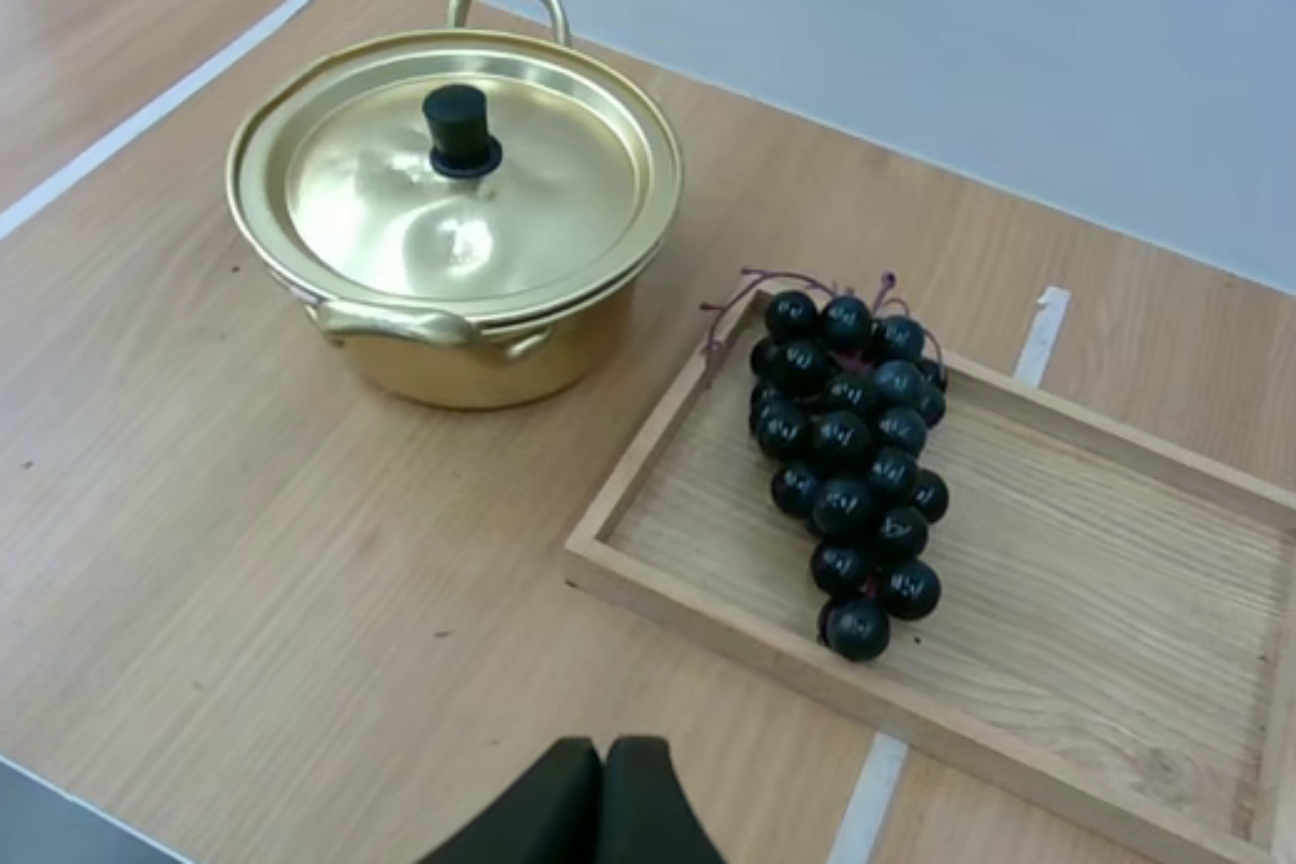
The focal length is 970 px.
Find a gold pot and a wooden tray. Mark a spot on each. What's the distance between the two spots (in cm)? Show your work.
Gold pot: at (458, 191), depth ≈ 35.8 cm
Wooden tray: at (1114, 665), depth ≈ 35.2 cm
Gap in the image plane ≈ 29.8 cm
Depth gap = 35.8 − 35.2 = 0.6 cm
Distance = √(gap in the image plane² + depth gap²) = √(29.8² + 0.6²) = 29.8 cm
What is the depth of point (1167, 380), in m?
0.44
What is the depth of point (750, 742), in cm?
33.4
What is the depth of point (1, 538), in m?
0.35
